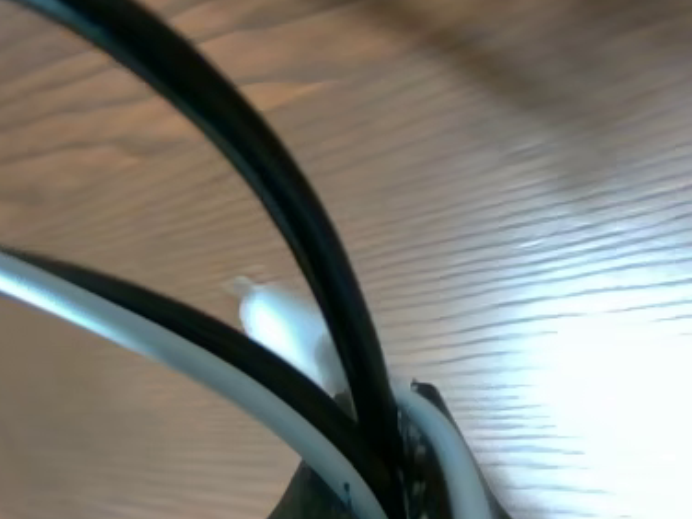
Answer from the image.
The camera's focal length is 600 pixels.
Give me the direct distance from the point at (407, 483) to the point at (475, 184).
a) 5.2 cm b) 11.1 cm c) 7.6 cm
b) 11.1 cm
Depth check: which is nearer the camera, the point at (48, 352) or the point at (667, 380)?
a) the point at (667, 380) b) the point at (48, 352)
a) the point at (667, 380)
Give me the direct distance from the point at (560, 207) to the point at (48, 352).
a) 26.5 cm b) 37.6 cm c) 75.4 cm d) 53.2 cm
a) 26.5 cm
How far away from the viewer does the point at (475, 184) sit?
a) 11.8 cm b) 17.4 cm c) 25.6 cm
b) 17.4 cm
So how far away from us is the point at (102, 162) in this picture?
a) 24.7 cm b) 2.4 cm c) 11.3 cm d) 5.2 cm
a) 24.7 cm
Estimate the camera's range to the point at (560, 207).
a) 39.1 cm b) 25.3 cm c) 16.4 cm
c) 16.4 cm
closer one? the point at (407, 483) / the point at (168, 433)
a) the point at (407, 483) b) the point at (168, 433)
a) the point at (407, 483)
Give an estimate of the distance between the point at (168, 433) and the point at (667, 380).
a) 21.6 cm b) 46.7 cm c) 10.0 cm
a) 21.6 cm
